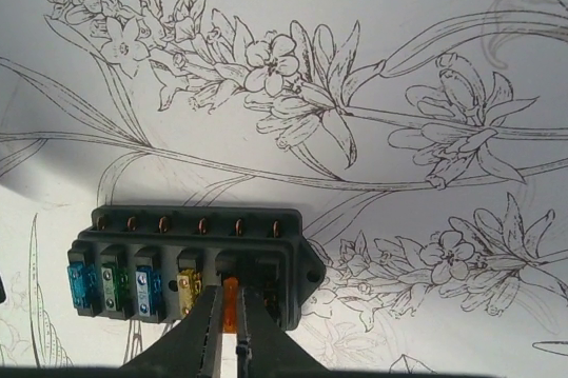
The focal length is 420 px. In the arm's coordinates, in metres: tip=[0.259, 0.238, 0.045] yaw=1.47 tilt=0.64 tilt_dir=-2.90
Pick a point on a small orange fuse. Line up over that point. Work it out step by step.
Small orange fuse: pixel (232, 282)
Spot straight below the gripper: (243, 262)
Offset right in the picture: about 0.005 m (measured in the arm's xy plane; from this camera angle, the point appears left of the landing spot)
Offset up in the picture: about 0.006 m (measured in the arm's xy plane; from this camera angle, the point appears below the landing spot)
Picture right, in the arm's axes = (cos(yaw), sin(yaw)) = (cos(1.47), sin(1.47)) = (0.101, 0.995)
Picture up, in the arm's axes = (-sin(yaw), cos(yaw)) = (-0.995, 0.101)
Move = offset right * picture right + offset up * picture up = 0.005 * (0.101, 0.995) + 0.006 * (-0.995, 0.101) = (-0.005, 0.006) m
New position = tip + move = (0.259, 0.238) + (-0.005, 0.006) = (0.254, 0.244) m
Length of the move = sqrt((-0.005)^2 + 0.006^2) = 0.008 m
Lined up already (within 0.02 m)? 0.008 < 0.02, so yes
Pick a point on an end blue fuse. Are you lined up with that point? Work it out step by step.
End blue fuse: pixel (81, 275)
Spot straight below the gripper: (243, 262)
Offset right in the picture: about -0.059 m
Offset up in the picture: about 0.000 m
Picture right, in the arm's axes = (cos(yaw), sin(yaw)) = (cos(1.47), sin(1.47)) = (0.101, 0.995)
Picture up, in the arm's axes = (-sin(yaw), cos(yaw)) = (-0.995, 0.101)
Move = offset right * picture right + offset up * picture up = -0.059 * (0.101, 0.995) + 0.000 * (-0.995, 0.101) = (-0.006, -0.059) m
New position = tip + move = (0.259, 0.238) + (-0.006, -0.059) = (0.253, 0.179) m
Length of the move = sqrt((-0.006)^2 + (-0.059)^2) = 0.059 m
Lined up (within 0.02 m)? 0.059 >= 0.02, so no
